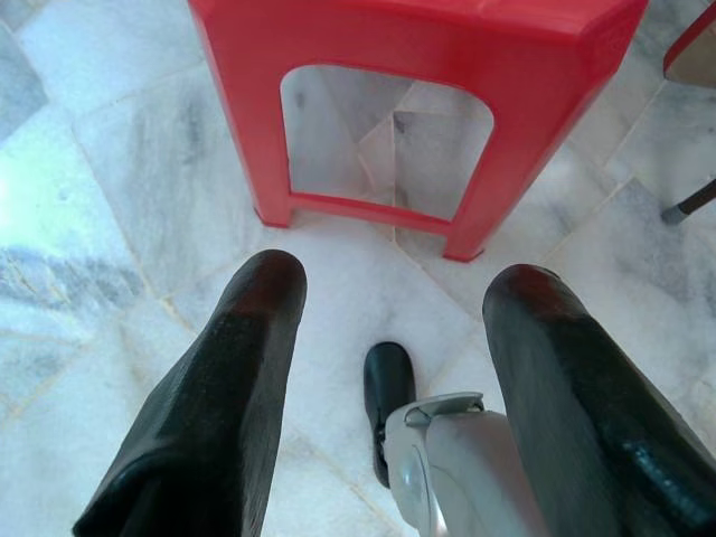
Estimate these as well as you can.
What is the distance between the camera and the surface at (x=470, y=479) (millimeters)? Return JSON.
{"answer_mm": 229}
Along the viewing direction, how far away is the surface at (x=370, y=380) (millimeters)? Return JSON.
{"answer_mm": 622}
Depth of the surface at (x=247, y=128) from the viewer (millimeters)? Return JSON.
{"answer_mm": 395}
Next, the distance between the surface at (x=689, y=378) and the surface at (x=247, y=128). In millimeters, please. Return JSON.
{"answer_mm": 698}
Tell me the distance from the viewpoint to the surface at (x=194, y=267). In millimeters, please. Return JSON.
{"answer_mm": 663}
Please report the distance between the lens and the surface at (x=687, y=340). In millimeters, please. Return JSON.
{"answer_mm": 663}
Estimate the camera's range to the surface at (x=669, y=19). In millimeters, please. Return JSON.
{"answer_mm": 730}
Is the surface at (x=689, y=378) less than 1000 mm out from the lens? Return JSON.
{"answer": true}
